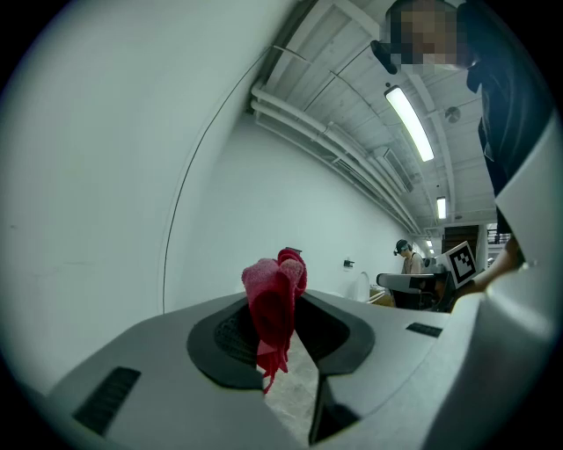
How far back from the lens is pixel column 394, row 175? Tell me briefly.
The estimated depth of pixel column 394, row 175 from the camera is 5.6 ft.
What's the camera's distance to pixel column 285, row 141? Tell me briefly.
The camera is separated from pixel column 285, row 141 by 5.5 ft.
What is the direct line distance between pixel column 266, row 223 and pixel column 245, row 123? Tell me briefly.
The 3D distance between pixel column 266, row 223 and pixel column 245, row 123 comes to 4.5 ft.
